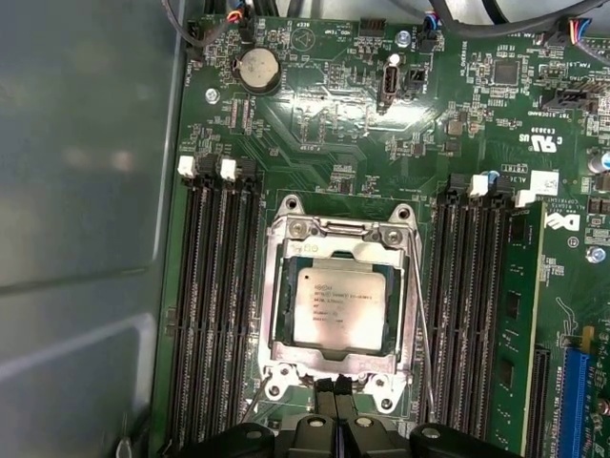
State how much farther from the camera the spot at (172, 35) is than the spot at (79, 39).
0.063 m.
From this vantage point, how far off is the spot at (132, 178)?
0.162 m.
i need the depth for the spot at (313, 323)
0.181 m.
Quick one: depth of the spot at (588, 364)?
0.168 m.
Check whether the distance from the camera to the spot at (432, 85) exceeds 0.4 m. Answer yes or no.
No.
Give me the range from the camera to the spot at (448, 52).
0.187 m.
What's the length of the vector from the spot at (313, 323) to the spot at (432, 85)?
0.131 m.
